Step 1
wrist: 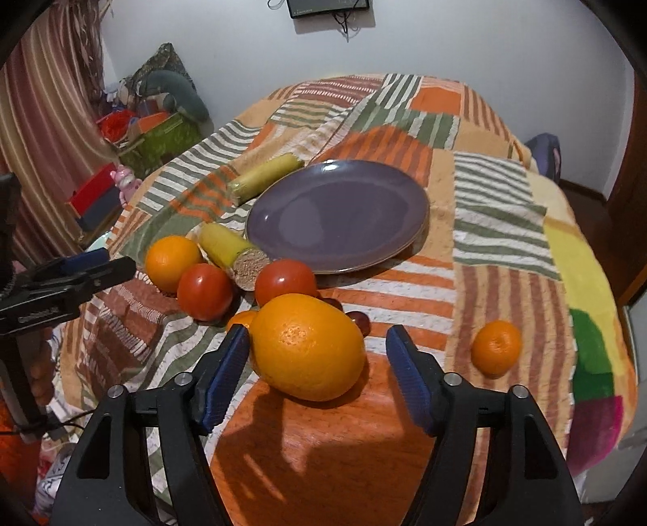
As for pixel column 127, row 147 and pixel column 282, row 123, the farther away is pixel column 127, row 147.
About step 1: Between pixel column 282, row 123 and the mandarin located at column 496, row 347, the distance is 21.1 inches.
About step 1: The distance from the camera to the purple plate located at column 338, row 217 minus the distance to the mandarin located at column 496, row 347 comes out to 5.3 inches.
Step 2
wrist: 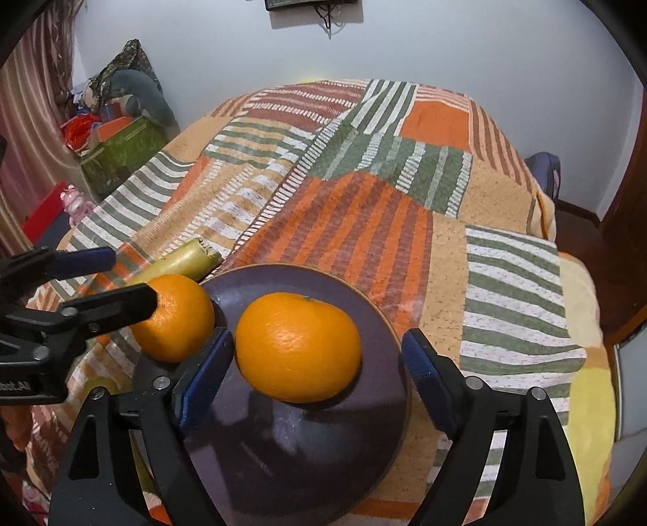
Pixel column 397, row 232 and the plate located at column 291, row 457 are 7.9 inches apart.
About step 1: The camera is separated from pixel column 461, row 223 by 8.8 inches.
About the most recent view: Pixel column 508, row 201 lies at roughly 10.3 inches from the camera.
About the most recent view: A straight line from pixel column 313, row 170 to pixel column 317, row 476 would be 12.0 inches long.
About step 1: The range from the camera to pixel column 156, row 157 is 45.3 inches.
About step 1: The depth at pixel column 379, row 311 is 7.0 inches.
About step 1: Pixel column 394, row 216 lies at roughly 9.3 inches from the camera.
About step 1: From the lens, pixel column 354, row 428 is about 4.6 inches away.
